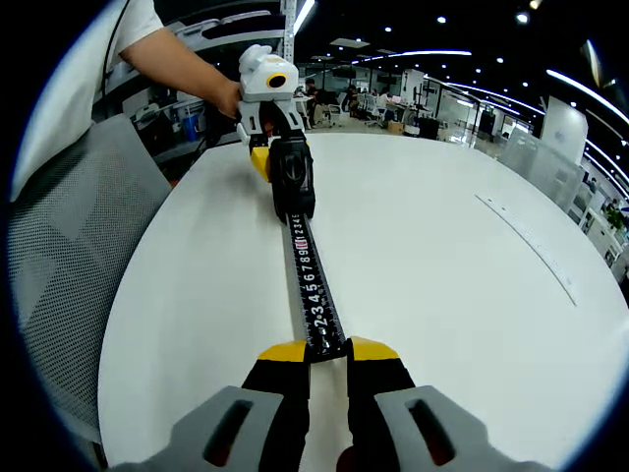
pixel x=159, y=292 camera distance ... 154 mm
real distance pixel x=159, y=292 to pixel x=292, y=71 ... 300 mm
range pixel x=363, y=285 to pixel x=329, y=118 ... 4564 mm
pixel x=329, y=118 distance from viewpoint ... 3891 mm
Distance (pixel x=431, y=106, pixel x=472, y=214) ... 6034 mm
